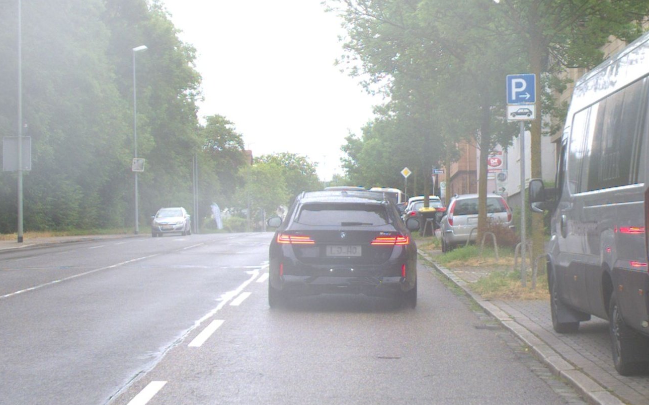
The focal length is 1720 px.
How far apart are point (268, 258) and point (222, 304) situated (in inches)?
71.4

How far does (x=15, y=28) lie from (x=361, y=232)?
185 ft

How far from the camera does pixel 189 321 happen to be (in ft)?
64.8

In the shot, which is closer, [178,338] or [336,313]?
[178,338]

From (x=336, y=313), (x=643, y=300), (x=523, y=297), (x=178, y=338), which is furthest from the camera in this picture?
(x=523, y=297)

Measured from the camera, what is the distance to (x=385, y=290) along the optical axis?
68.4 feet

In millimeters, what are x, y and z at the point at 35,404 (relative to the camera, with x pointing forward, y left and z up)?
(12028, 2010, -1401)

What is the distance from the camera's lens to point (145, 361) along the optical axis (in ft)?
49.0

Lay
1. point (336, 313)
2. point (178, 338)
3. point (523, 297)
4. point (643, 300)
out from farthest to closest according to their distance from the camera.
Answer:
point (523, 297) → point (336, 313) → point (178, 338) → point (643, 300)

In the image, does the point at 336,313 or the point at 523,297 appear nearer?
the point at 336,313

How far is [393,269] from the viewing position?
820 inches

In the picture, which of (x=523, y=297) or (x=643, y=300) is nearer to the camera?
(x=643, y=300)

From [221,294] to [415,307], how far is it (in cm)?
472

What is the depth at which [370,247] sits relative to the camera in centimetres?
2085

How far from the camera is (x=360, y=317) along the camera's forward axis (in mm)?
20774

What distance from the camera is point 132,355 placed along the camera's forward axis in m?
15.6

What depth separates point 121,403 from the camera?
39.7 feet

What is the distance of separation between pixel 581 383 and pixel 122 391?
370 centimetres

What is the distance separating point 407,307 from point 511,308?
1.74m

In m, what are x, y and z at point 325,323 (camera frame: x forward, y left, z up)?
(20.15, -0.01, -1.40)

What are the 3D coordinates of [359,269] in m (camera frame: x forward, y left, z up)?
(20.70, -0.42, -0.80)

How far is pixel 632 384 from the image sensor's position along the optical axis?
1186cm

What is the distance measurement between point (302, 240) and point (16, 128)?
51189 millimetres
